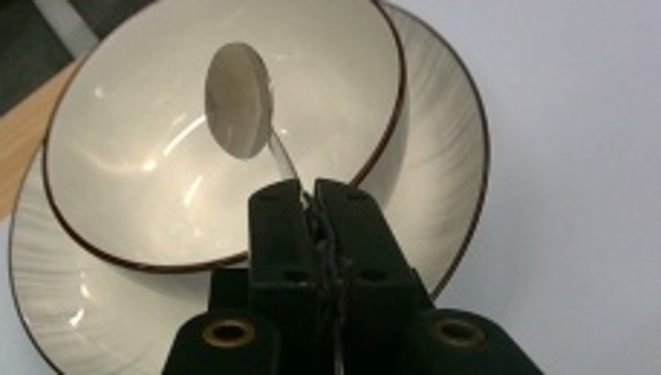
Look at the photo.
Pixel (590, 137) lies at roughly 232 millimeters from the camera.
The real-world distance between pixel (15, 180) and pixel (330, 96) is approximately 200 millimeters.
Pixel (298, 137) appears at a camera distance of 225 millimeters.
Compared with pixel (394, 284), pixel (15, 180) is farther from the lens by 237 millimeters.
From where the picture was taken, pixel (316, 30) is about 210 millimeters away.
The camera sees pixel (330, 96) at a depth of 217 millimeters.
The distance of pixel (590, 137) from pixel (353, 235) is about 163 millimeters.
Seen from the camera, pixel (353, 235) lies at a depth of 96 millimeters.
